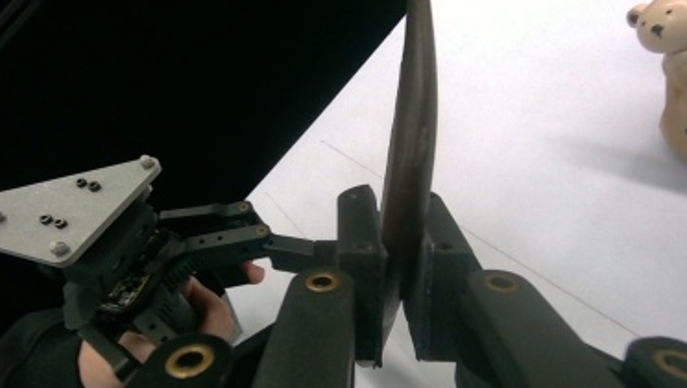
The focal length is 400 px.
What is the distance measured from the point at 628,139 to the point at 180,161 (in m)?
0.980

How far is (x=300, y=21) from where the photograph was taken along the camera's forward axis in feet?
3.460

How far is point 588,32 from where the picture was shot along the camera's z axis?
320mm

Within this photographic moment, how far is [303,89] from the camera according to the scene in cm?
112.7

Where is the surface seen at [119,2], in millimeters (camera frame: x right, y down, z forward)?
(-466, -397, 839)

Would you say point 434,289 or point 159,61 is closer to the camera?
point 434,289

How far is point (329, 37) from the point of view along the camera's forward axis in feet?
3.648

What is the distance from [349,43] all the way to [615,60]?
3.084ft

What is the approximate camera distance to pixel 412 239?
82mm

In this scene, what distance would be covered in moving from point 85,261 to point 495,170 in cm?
26.8

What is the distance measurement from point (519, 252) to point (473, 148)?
10.6 cm

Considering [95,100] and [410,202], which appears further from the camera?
[95,100]

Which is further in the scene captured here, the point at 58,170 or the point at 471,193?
the point at 58,170

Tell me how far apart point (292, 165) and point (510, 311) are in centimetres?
46.1

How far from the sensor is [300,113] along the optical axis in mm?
1146

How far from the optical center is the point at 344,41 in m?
1.139

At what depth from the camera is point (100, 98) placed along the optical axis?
0.885 m

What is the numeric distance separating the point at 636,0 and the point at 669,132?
0.160 metres

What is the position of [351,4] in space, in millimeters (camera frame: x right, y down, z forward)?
(24, -523, 1113)

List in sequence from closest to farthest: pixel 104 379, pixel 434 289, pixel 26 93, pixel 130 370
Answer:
1. pixel 434 289
2. pixel 130 370
3. pixel 104 379
4. pixel 26 93

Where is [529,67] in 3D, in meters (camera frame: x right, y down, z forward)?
(0.159, -0.108, 0.342)

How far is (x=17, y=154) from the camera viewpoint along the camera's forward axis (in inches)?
33.08

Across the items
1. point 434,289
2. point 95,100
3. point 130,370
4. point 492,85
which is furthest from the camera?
point 95,100
